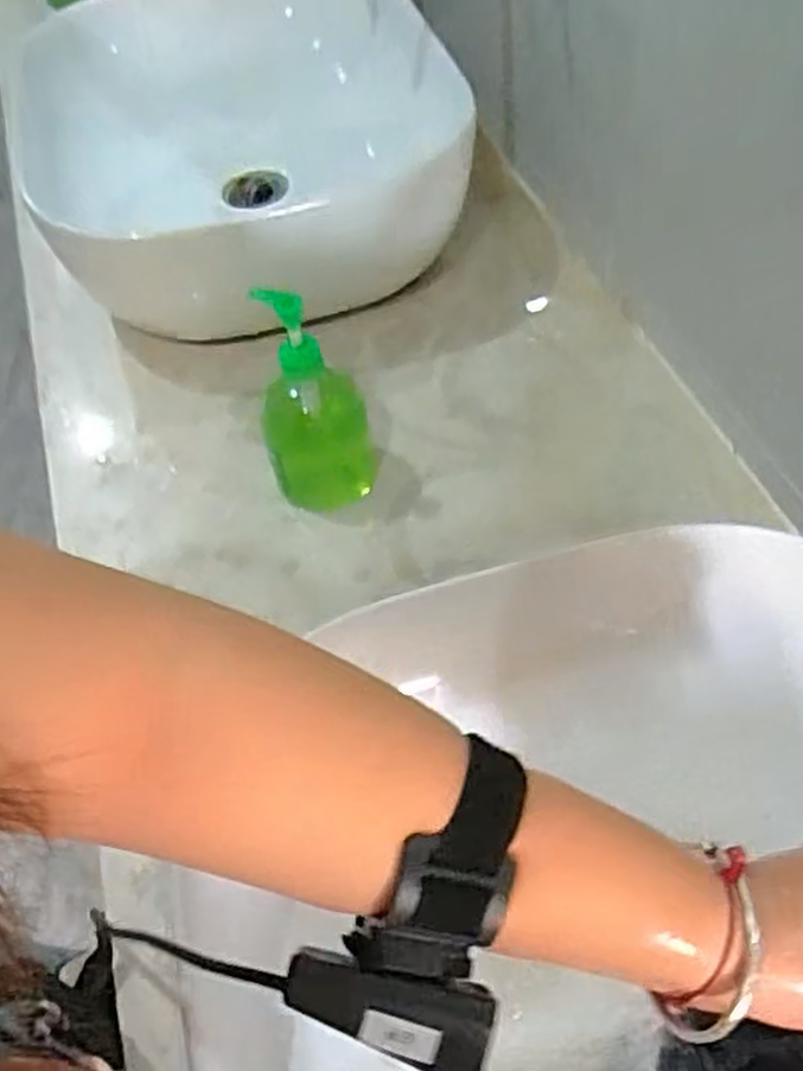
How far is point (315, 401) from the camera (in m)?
0.59
